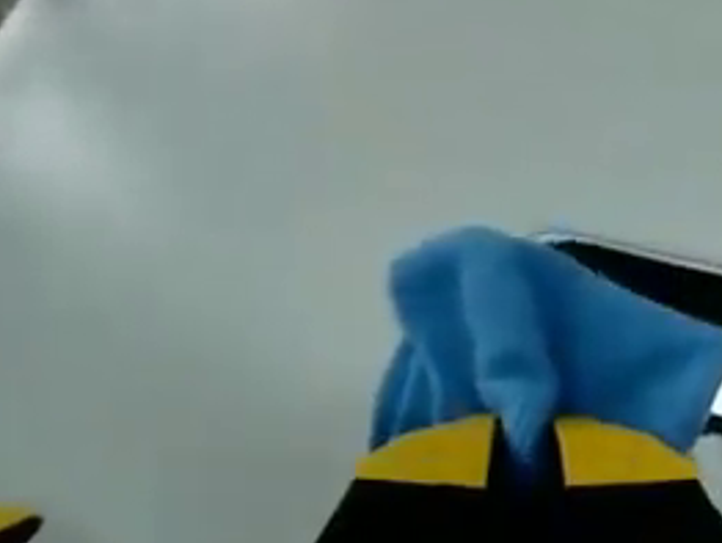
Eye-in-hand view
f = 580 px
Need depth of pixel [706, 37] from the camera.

14.8 centimetres

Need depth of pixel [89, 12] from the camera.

36.5 centimetres

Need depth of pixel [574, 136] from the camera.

15.9 centimetres

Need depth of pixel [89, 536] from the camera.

19.7 centimetres

